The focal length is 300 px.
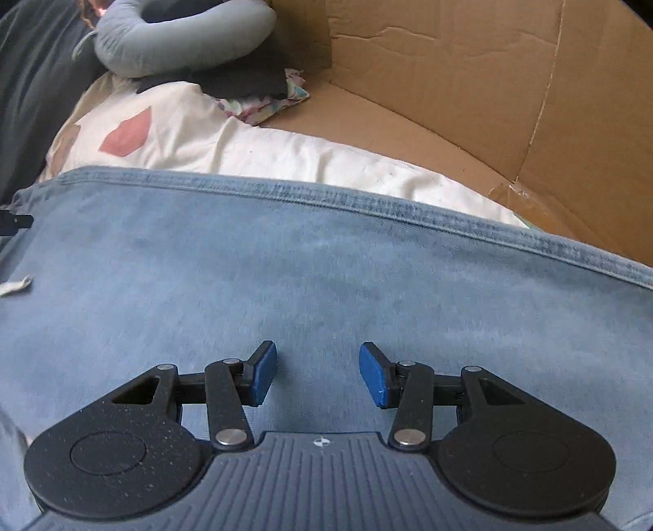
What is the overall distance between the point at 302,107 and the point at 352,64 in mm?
92

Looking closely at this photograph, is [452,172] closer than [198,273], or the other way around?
[198,273]

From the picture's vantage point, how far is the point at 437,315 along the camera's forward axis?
16.9cm

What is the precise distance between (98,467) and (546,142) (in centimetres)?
32.3

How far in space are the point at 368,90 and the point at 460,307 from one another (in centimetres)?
31.5

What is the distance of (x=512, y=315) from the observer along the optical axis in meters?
0.16

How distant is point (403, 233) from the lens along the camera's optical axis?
0.656ft

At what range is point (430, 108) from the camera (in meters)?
0.28

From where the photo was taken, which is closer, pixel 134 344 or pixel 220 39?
pixel 134 344

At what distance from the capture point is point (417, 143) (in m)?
0.29

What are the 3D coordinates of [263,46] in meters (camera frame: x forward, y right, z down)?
(0.331, -0.083, -0.328)

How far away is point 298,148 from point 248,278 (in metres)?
0.14

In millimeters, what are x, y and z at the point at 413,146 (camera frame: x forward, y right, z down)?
(289, 96, -138)

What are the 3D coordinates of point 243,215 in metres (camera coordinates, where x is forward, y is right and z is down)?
(0.219, -0.060, -0.047)

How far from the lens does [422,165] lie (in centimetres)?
27.1

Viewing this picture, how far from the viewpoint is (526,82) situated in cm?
17.2

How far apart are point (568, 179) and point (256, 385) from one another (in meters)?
0.28

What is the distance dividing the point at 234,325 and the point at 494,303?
162 mm

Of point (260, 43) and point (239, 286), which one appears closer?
point (239, 286)

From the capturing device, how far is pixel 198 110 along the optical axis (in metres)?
0.28

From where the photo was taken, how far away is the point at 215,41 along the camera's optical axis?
0.27 metres
